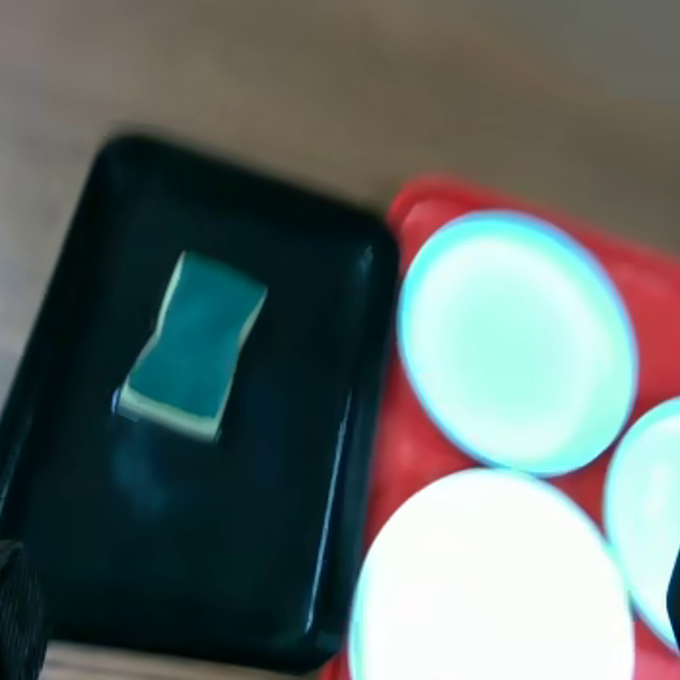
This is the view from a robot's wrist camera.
Q1. Does the green sponge measure less than 0.12 m from side to side? Return a boolean.
A1. true

Q2. The black tray near <189, 535> width (m)? Digits only.
A2. 0.194

Q3. What's farther from the viewpoint: the red tray near <673, 302> or the green sponge?
A3. red tray

Q4. What's the real length of the green sponge, longest dimension (m)? Digits only.
A4. 0.096

